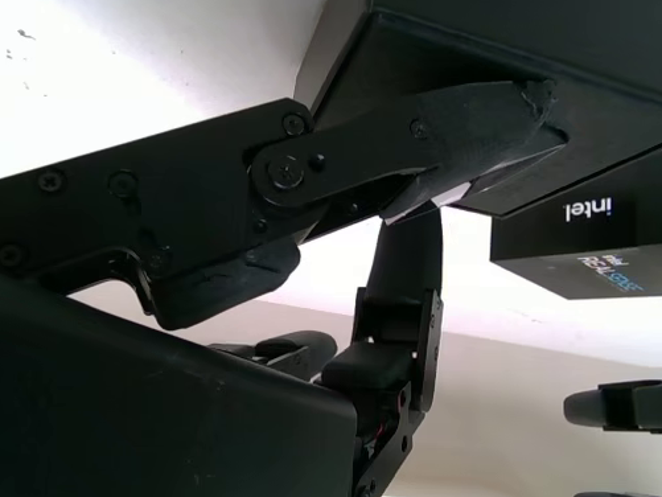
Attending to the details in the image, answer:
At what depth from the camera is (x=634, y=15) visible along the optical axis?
4.50 inches

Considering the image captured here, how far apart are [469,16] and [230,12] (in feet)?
0.293

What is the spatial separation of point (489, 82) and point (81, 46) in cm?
15.7

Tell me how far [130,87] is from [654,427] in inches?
10.84

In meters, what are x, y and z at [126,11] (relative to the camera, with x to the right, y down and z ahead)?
(-0.067, -0.077, 0.169)

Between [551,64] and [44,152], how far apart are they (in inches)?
11.07

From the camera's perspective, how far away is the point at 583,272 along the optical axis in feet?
0.802

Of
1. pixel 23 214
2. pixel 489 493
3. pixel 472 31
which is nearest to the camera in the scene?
pixel 23 214

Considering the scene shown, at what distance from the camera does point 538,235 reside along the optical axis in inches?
9.22

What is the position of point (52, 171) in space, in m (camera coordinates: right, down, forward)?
(-0.038, -0.010, 0.069)

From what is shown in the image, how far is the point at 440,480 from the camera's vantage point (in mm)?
879

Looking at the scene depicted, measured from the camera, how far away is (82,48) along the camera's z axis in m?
0.192

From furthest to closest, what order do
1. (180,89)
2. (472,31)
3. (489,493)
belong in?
(489,493) > (180,89) > (472,31)

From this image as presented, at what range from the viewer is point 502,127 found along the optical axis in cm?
9.9

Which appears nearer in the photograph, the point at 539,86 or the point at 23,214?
the point at 23,214

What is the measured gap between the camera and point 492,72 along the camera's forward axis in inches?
4.17

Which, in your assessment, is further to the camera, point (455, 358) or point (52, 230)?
point (455, 358)

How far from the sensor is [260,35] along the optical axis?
171 millimetres

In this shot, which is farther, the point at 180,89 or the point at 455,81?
the point at 180,89

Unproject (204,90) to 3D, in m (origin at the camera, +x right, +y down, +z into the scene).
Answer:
(-0.051, -0.063, 0.208)

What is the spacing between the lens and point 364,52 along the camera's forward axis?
10.7 centimetres
